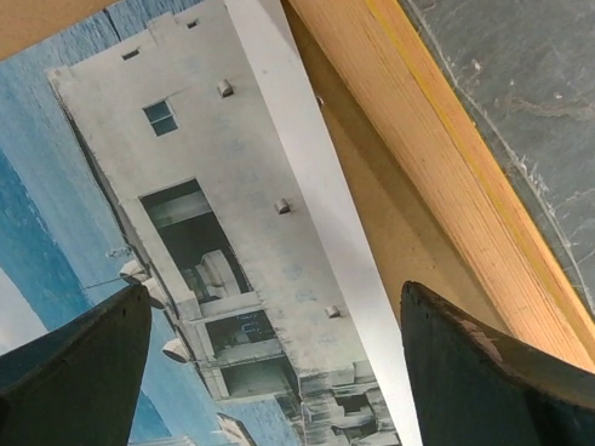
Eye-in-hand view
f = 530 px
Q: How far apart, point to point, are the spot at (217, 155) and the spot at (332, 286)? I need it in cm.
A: 5.7 centimeters
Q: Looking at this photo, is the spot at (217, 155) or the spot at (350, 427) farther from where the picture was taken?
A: The spot at (350, 427)
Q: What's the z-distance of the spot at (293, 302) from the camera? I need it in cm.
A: 18.1 centimeters
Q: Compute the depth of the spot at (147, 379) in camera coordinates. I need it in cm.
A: 21.0 centimeters
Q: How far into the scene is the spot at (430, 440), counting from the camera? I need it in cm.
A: 11.9 centimeters
